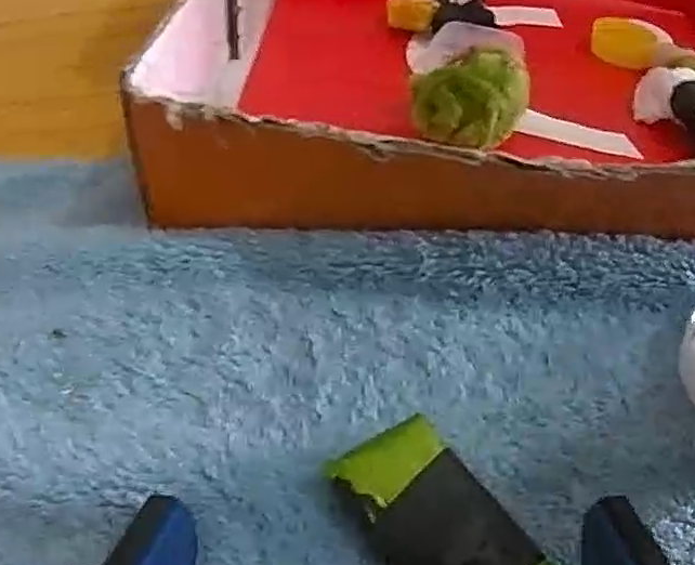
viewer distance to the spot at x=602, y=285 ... 15.4 centimetres
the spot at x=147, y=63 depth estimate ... 14.9 centimetres
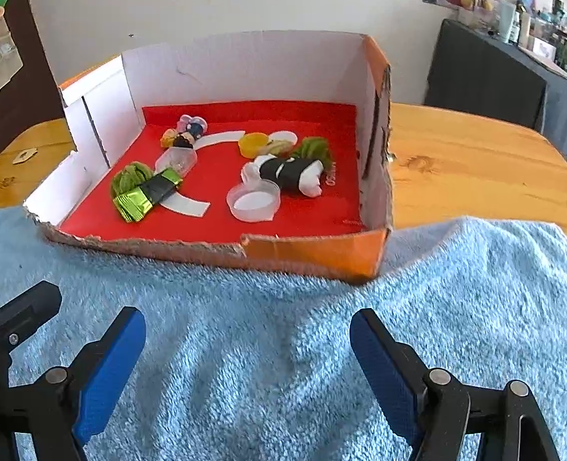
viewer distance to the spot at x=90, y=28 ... 97.6 centimetres
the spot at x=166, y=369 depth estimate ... 15.3 centimetres
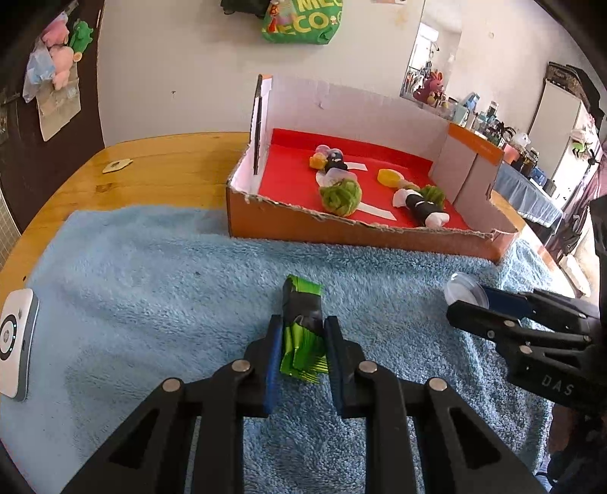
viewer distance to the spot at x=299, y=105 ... 25.8 centimetres
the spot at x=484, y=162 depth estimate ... 20.6 centimetres
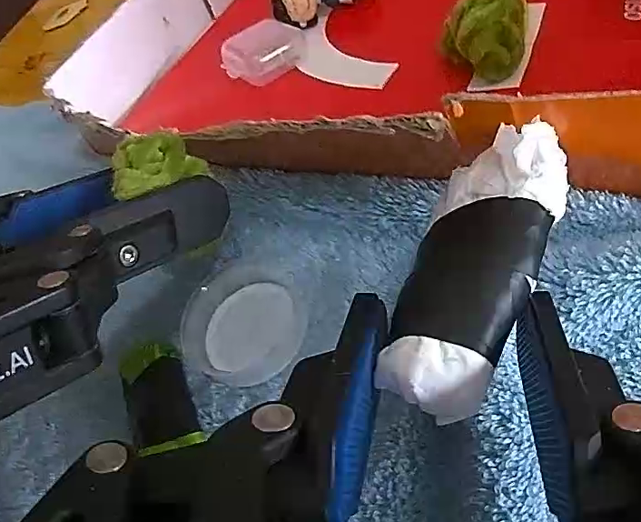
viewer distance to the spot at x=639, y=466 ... 6.6 centimetres
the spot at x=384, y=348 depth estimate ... 10.9 centimetres
